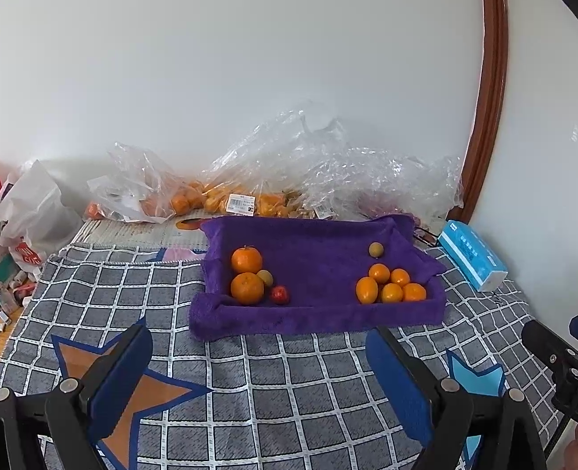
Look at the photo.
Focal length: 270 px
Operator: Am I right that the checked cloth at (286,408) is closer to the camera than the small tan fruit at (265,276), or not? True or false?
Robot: True.
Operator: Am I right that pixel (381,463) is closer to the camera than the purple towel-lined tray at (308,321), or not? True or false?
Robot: True.
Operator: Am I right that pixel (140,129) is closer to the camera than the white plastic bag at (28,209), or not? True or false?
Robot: False.
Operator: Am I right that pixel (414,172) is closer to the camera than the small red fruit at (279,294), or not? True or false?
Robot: False.
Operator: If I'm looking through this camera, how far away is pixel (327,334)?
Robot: 31.4 centimeters.
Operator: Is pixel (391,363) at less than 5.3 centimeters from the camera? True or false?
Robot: False.
